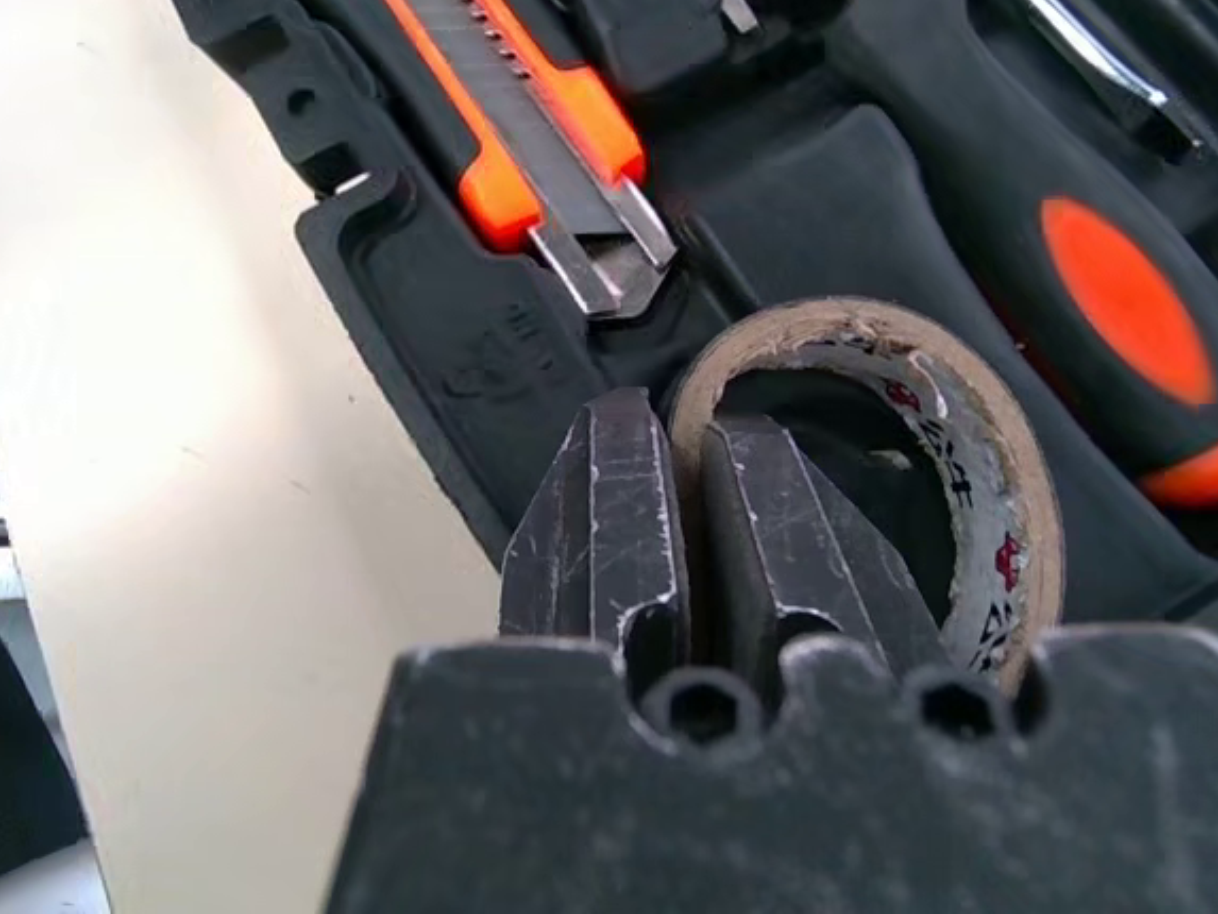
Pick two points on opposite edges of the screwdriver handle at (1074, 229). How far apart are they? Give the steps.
Physical span ≈ 2.5 cm
Endpoints: (989, 295), (1132, 185)
Apparent span = √((1132 - 989)² + (295 - 185)²) = 180 px
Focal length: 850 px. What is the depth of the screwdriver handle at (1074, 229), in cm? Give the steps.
Depth = focal length · physical span / apparent span = 850 · 2.5 / 180 = 11.8 cm
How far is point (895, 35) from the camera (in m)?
0.131
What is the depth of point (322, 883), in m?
0.122
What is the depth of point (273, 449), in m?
0.141
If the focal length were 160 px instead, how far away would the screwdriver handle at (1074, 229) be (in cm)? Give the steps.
Depth = focal length · physical span / apparent span = 160 · 2.5 / 180 = 2.2 cm
